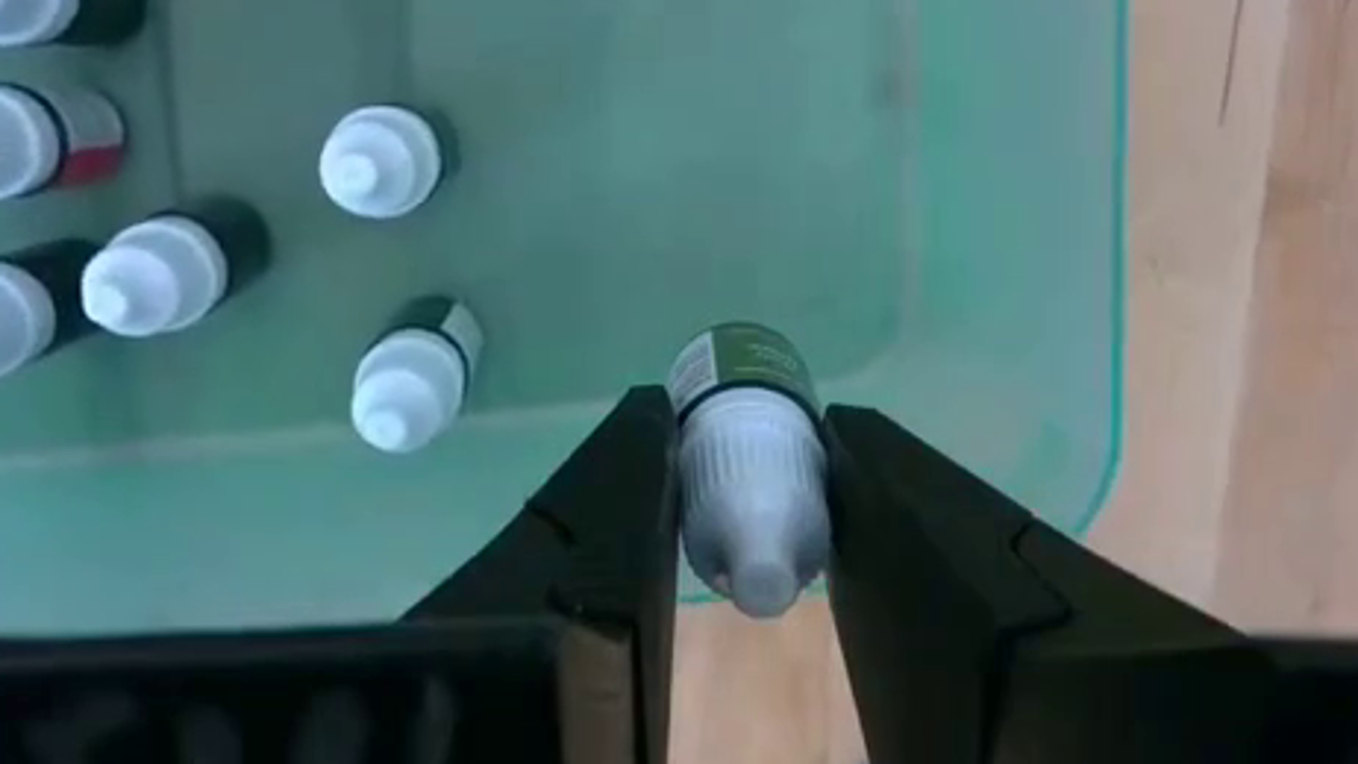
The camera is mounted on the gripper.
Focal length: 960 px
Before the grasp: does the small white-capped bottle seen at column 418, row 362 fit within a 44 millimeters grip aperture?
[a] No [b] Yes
b
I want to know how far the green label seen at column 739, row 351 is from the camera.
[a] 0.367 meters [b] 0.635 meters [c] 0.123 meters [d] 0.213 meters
c
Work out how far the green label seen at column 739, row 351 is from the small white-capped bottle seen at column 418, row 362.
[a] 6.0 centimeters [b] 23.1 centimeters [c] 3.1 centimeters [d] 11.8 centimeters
a
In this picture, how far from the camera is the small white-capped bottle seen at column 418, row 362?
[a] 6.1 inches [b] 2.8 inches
a
